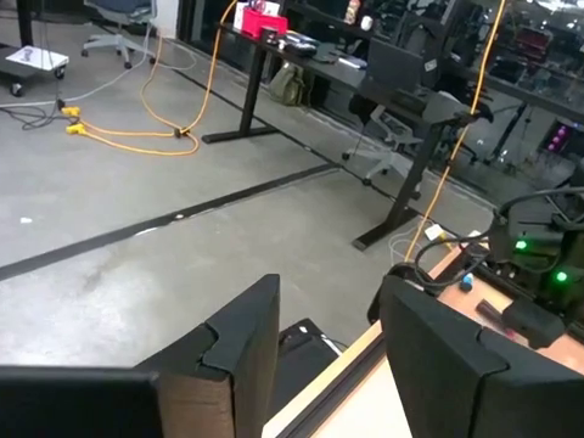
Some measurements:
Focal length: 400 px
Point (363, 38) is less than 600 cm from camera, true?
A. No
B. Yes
B.
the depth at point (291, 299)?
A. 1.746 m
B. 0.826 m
A.
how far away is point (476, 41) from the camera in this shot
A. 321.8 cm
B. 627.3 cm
A.
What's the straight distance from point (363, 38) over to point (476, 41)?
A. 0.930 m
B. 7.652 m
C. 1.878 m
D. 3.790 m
A.
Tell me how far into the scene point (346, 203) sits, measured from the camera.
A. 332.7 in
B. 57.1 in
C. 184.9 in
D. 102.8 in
D.
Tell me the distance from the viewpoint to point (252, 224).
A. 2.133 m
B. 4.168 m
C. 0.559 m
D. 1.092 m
A.
